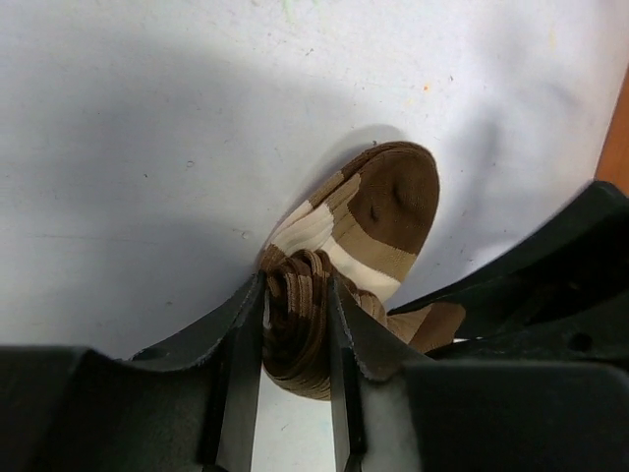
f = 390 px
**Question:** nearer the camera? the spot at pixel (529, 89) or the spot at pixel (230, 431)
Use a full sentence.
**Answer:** When the spot at pixel (529, 89) and the spot at pixel (230, 431) are compared by distance to the camera, the closer is the spot at pixel (230, 431).

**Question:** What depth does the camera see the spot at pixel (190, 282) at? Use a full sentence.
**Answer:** From the viewpoint of this photo, the spot at pixel (190, 282) is 13.7 centimeters away.

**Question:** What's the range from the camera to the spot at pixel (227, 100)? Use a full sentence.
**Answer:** The camera is separated from the spot at pixel (227, 100) by 12.6 centimeters.

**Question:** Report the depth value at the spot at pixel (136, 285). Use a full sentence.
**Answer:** The camera is separated from the spot at pixel (136, 285) by 12.4 centimeters.

